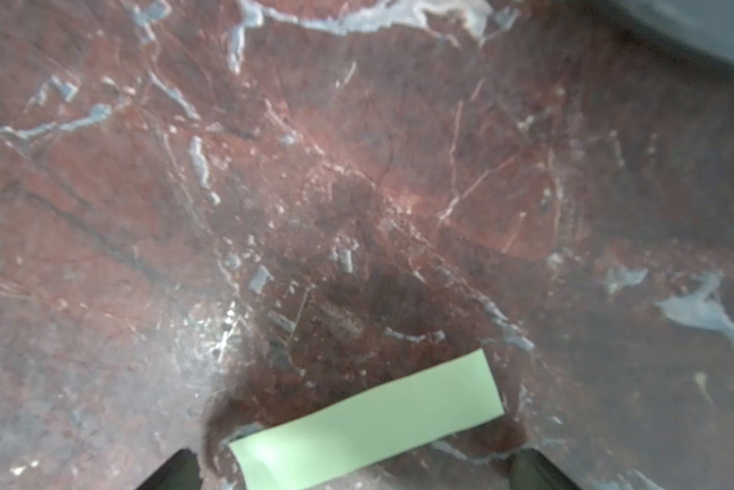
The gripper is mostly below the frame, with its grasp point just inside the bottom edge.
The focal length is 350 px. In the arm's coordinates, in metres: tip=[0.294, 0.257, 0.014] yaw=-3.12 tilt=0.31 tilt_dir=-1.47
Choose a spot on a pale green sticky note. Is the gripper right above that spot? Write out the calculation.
Pale green sticky note: at (439, 401)
Where the gripper would land: (356, 458)
Gap right in the picture: about 0.022 m
Gap up in the picture: about 0.017 m
Picture right, in the arm's axes = (cos(yaw), sin(yaw)) = (cos(-3.12), sin(-3.12)) = (-1.000, -0.022)
Picture up, in the arm's axes = (-sin(yaw), cos(yaw)) = (0.022, -1.000)
Move = gap right * picture right + gap up * picture up = 0.022 * (-1.000, -0.022) + 0.017 * (0.022, -1.000) = (-0.022, -0.017) m
Goal = tip + move = (0.294, 0.257) + (-0.022, -0.017) = (0.272, 0.240) m
Length of the move = sqrt((-0.022)^2 + (-0.017)^2) = 0.028 m
Lined up (within 0.02 m)? 0.028 >= 0.02, so no
